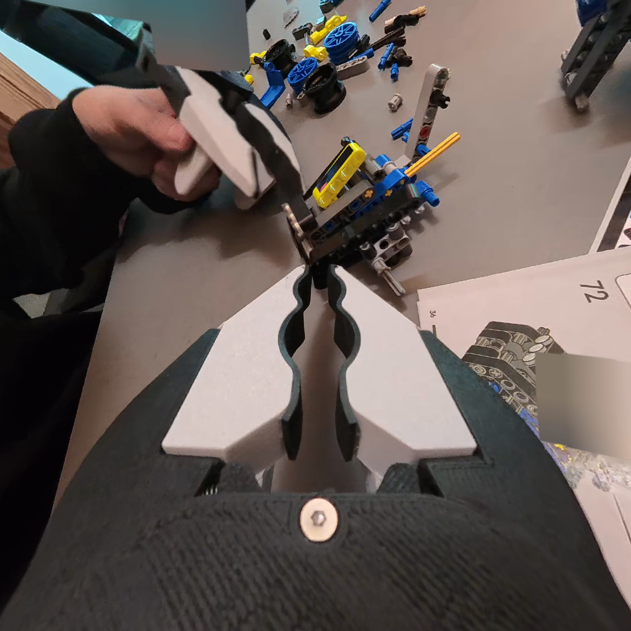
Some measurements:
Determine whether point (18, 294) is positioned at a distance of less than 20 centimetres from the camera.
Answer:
no
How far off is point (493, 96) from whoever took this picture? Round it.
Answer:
18 centimetres
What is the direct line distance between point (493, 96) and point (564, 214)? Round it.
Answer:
9 centimetres
